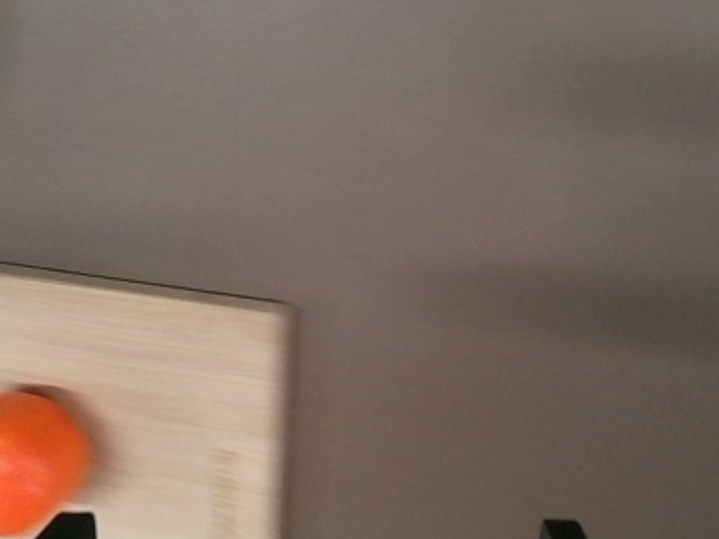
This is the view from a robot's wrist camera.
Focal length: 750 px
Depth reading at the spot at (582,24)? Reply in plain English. 0.322 metres or so.
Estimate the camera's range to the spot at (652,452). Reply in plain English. I'd say 0.381 metres.
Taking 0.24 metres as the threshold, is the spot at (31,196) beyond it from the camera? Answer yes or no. yes
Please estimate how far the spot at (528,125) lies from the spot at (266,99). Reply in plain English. Around 0.121 metres.
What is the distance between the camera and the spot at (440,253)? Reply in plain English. Close to 0.364 metres.
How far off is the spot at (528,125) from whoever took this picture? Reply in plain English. 0.340 metres, roughly.
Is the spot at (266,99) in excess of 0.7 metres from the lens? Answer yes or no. no
